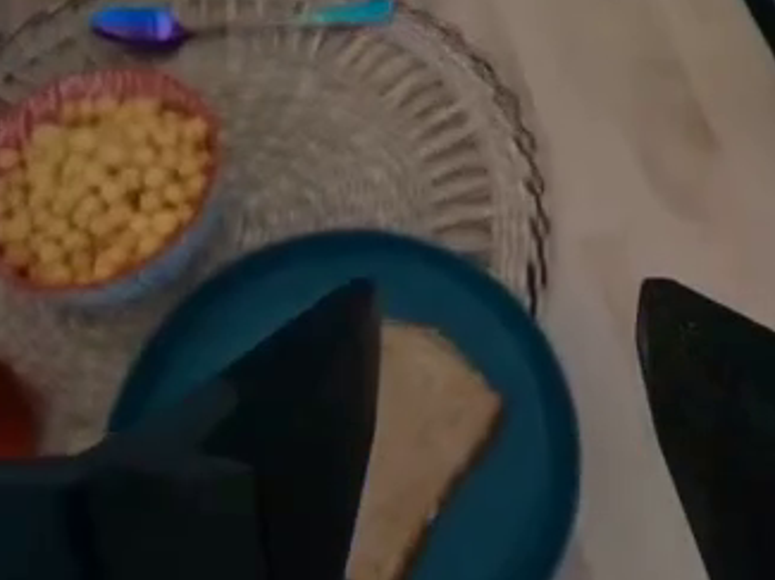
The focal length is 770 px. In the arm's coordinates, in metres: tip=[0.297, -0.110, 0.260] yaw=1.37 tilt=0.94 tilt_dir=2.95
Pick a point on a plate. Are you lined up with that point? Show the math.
Plate: pixel (504, 375)
Where the gripper would land if it went straight down: (485, 562)
Error right in the image ≈ 0.011 m
Error up in the image ≈ 0.079 m
Image right, in the arm's axes = (cos(yaw), sin(yaw)) = (cos(1.37), sin(1.37)) = (0.199, 0.980)
Image up, in the arm's axes = (-sin(yaw), cos(yaw)) = (-0.980, 0.199)
Move = error right × image right + error up × image up = 0.011 × (0.199, 0.980) + 0.079 × (-0.980, 0.199) = (-0.075, 0.027) m
Goal = tip + move = (0.297, -0.110) + (-0.075, 0.027) = (0.222, -0.083) m
Distance to move = √((-0.075)² + 0.027²) = 0.080 m
Lined up (within 0.02 m)? 0.080 ≥ 0.02, so no
